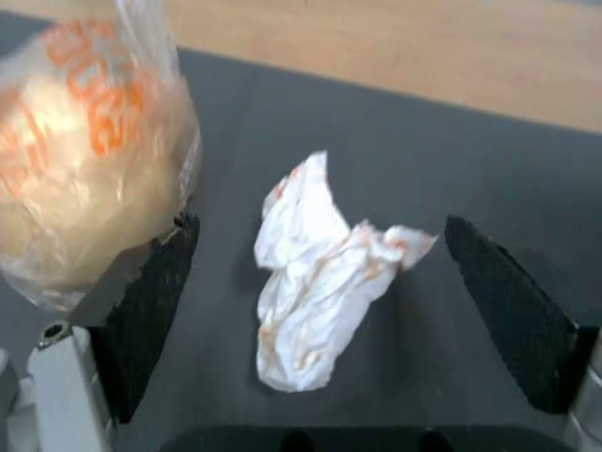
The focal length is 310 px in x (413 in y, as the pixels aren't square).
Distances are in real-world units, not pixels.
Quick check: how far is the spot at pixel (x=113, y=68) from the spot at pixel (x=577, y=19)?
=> Approx. 52.1 centimeters.
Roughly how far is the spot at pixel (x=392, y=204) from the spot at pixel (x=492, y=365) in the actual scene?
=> Approx. 7.7 centimeters.
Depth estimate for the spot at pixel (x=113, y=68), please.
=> Approx. 12.2 centimeters.
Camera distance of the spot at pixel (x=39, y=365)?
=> Approx. 6.4 centimeters.
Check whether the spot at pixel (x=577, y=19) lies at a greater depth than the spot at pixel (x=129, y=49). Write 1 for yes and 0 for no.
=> 1
